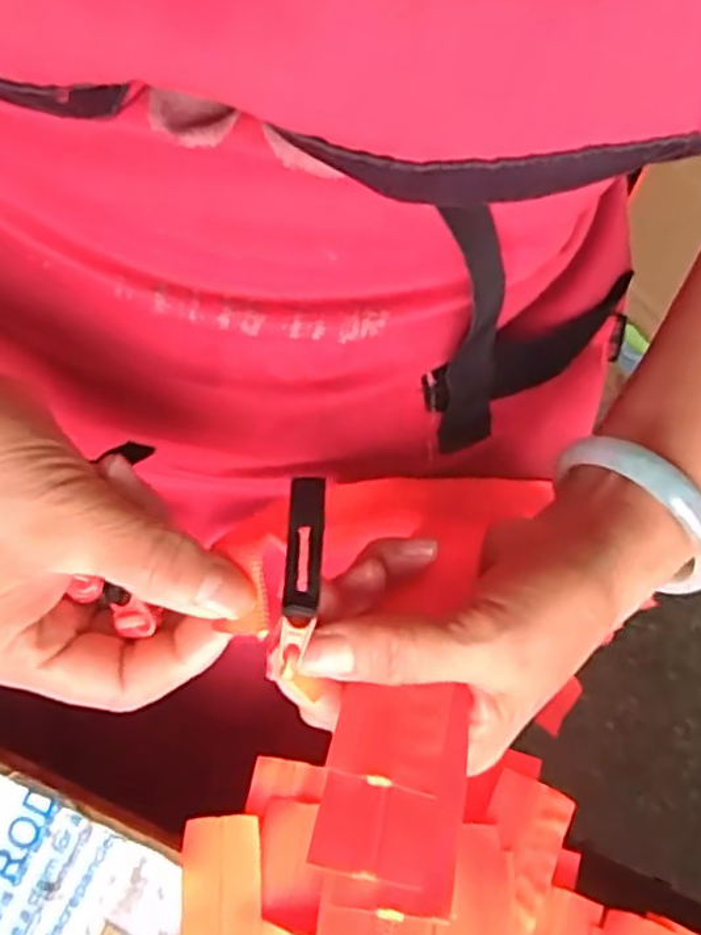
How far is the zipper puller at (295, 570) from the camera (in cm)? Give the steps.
Edges: (313, 477), (289, 683)
True size ≈ 6.5 cm
Size in the image = √((313 - 289)² + (683 - 477)²) = 207 px
Focal length ≈ 800 px
Depth = focal length · true size / size in the image = 800 · 6.5 / 207 = 25.1 cm
